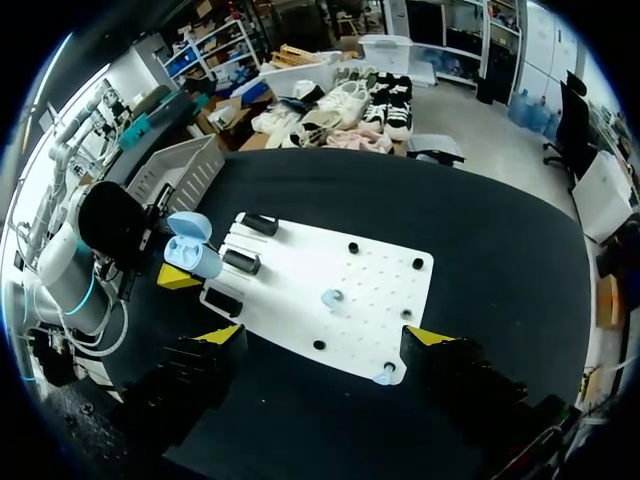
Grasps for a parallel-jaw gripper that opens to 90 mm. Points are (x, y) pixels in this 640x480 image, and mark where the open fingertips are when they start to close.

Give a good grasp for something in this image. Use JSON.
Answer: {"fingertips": [[222, 317], [233, 289]]}

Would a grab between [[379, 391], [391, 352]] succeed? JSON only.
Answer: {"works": true}

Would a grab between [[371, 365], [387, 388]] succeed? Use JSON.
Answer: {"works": true}

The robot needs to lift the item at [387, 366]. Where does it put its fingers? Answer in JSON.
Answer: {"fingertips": [[374, 360], [396, 383]]}

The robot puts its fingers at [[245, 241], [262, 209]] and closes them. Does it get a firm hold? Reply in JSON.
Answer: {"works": true}

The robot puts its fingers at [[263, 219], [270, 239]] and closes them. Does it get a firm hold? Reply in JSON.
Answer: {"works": false, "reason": "finger_hits_object"}

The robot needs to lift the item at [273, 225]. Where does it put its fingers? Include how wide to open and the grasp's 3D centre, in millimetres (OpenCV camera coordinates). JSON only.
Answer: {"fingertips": [[257, 240], [269, 215]], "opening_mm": 43, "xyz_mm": [-88, -34, 295]}

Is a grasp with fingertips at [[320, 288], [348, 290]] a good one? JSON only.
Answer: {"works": false, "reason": "blocked"}

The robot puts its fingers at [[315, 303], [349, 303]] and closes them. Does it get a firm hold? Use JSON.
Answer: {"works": true}

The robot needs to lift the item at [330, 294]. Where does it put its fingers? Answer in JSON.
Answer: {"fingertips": [[314, 291], [351, 314]]}

